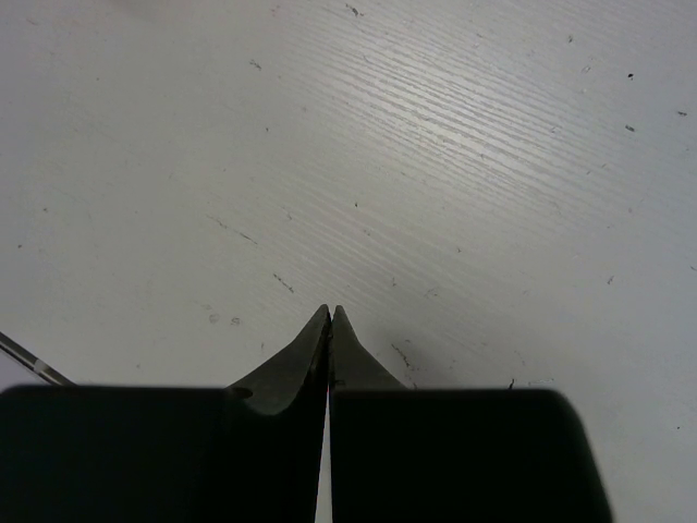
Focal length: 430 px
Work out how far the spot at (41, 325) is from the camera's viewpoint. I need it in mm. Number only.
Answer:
300
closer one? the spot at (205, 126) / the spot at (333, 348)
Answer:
spot at (333, 348)
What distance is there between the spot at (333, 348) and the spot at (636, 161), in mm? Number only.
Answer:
186
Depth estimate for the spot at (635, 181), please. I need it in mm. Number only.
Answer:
203
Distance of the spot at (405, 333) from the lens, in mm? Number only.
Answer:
238
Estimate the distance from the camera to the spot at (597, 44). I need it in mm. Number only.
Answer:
201
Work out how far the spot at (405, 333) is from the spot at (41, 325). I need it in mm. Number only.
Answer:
257
